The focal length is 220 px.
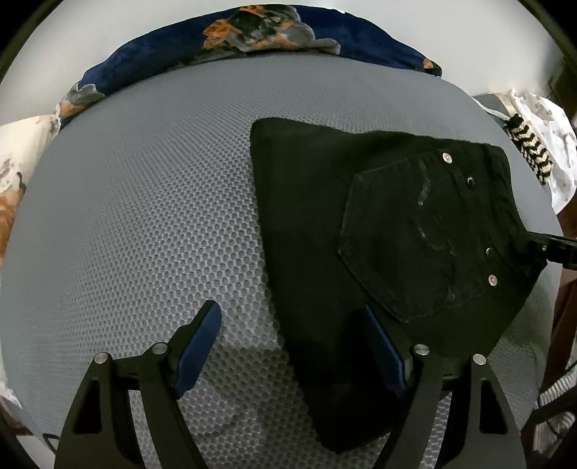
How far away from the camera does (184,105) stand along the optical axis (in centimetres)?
24.1

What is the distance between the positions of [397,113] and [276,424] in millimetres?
385

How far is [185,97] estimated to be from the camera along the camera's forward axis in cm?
25.1

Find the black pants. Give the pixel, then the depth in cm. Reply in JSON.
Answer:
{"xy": [360, 235], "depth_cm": 15.2}

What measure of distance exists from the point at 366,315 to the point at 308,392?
0.066m

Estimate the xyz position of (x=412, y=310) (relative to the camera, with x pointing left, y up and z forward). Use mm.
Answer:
(-86, -47, 131)

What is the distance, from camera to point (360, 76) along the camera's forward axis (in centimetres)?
31.1

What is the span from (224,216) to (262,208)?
0.031 metres

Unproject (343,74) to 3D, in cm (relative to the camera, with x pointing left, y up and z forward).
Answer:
(-9.9, 30.2, 30.8)

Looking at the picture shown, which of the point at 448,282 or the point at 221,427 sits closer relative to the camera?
the point at 221,427

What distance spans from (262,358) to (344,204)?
0.122 meters

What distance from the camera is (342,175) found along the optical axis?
6.40 inches

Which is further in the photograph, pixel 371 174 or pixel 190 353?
pixel 371 174

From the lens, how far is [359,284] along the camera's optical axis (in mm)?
140

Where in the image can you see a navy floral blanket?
[252,32]

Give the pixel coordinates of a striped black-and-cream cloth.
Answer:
(530, 144)

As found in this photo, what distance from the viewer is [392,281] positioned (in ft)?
0.460

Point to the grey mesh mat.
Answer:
[144, 216]

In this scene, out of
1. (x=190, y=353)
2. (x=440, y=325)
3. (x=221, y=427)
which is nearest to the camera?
(x=190, y=353)

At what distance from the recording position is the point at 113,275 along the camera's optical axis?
0.140m

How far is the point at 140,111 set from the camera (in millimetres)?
241
